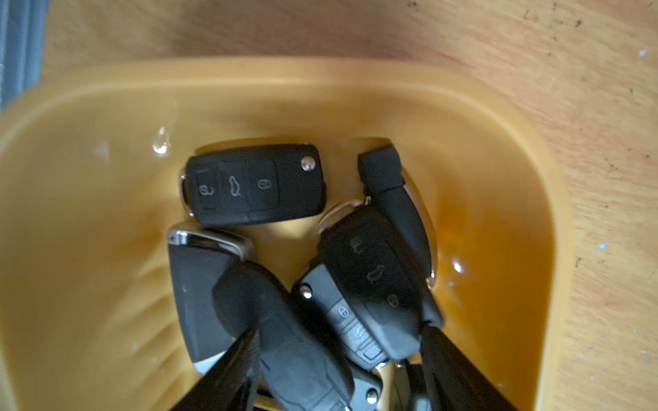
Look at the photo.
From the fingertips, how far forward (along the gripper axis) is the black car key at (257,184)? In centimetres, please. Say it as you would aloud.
four centimetres

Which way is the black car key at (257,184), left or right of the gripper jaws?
left

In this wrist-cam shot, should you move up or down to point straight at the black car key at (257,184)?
up

